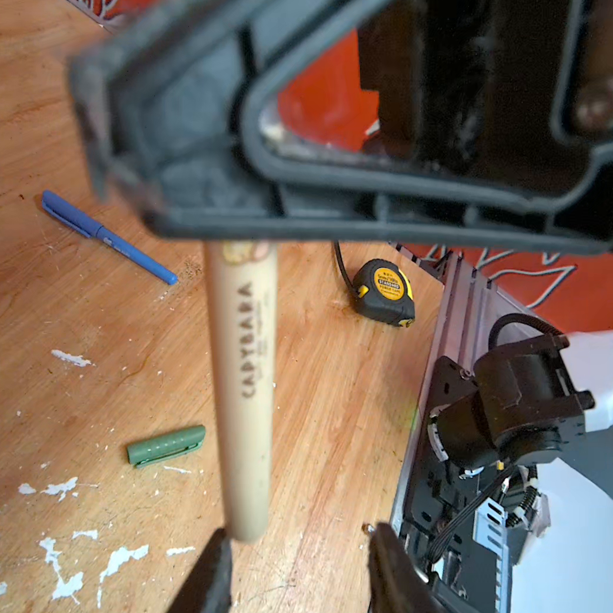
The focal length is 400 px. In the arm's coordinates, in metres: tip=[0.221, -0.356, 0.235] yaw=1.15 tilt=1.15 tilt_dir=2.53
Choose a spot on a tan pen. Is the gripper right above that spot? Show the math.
Tan pen: at (237, 370)
Where the gripper would land: (159, 608)
Gap right in the image: about -0.028 m (as if seen from straight overhead; perspective puts the point's pixel right of the landing spot)
Gap up in the image: about 0.015 m
Image right, in the arm's axes = (cos(yaw), sin(yaw)) = (cos(1.15), sin(1.15)) = (0.408, 0.913)
Image up, in the arm's axes = (-sin(yaw), cos(yaw)) = (-0.913, 0.408)
Move = gap right * image right + gap up * image up = -0.028 * (0.408, 0.913) + 0.015 * (-0.913, 0.408) = (-0.025, -0.019) m
New position = tip + move = (0.221, -0.356) + (-0.025, -0.019) = (0.196, -0.375) m
Distance to move = sqrt((-0.025)^2 + (-0.019)^2) = 0.031 m
Lined up (within 0.02 m)? 0.031 >= 0.02, so no
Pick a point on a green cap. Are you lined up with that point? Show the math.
Green cap: at (183, 442)
Where the gripper would land: (159, 608)
Gap right in the image: about -0.003 m
Gap up in the image: about 0.097 m
Image right, in the arm's axes = (cos(yaw), sin(yaw)) = (cos(1.15), sin(1.15)) = (0.408, 0.913)
Image up, in the arm's axes = (-sin(yaw), cos(yaw)) = (-0.913, 0.408)
Move = gap right * image right + gap up * image up = -0.003 * (0.408, 0.913) + 0.097 * (-0.913, 0.408) = (-0.090, 0.037) m
New position = tip + move = (0.221, -0.356) + (-0.090, 0.037) = (0.131, -0.319) m
Distance to move = sqrt((-0.090)^2 + 0.037^2) = 0.097 m
Lined up (within 0.02 m)? 0.097 >= 0.02, so no
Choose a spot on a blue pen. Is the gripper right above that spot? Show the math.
Blue pen: at (57, 206)
Where the gripper would land: (159, 608)
Gap right in the image: about -0.148 m
Gap up in the image: about 0.279 m
Image right, in the arm's axes = (cos(yaw), sin(yaw)) = (cos(1.15), sin(1.15)) = (0.408, 0.913)
Image up, in the arm's axes = (-sin(yaw), cos(yaw)) = (-0.913, 0.408)
Move = gap right * image right + gap up * image up = -0.148 * (0.408, 0.913) + 0.279 * (-0.913, 0.408) = (-0.315, -0.021) m
New position = tip + move = (0.221, -0.356) + (-0.315, -0.021) = (-0.094, -0.377) m
Distance to move = sqrt((-0.315)^2 + (-0.021)^2) = 0.316 m
Lined up (within 0.02 m)? 0.316 >= 0.02, so no
